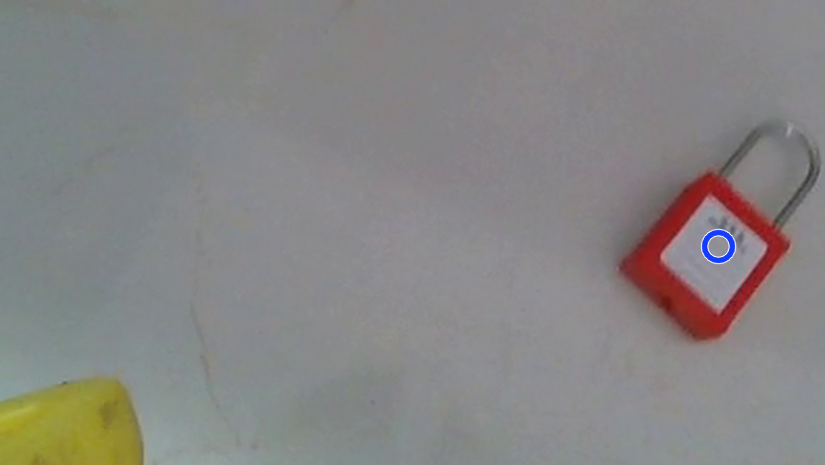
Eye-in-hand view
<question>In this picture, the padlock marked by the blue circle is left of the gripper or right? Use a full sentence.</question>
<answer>Relative to my fingers, the padlock marked by the blue circle is on my right.</answer>
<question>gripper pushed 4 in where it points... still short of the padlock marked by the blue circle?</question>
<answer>yes</answer>
